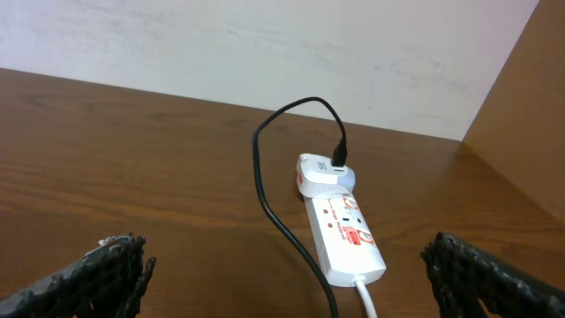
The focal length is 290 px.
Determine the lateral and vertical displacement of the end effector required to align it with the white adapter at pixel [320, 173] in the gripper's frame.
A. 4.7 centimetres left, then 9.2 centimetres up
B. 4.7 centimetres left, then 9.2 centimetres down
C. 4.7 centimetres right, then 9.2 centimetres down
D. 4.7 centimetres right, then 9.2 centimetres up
C

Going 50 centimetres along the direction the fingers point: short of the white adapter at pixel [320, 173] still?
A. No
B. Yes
A

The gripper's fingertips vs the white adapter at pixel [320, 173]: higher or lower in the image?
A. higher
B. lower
B

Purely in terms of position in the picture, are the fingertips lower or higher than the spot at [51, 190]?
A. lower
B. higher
A

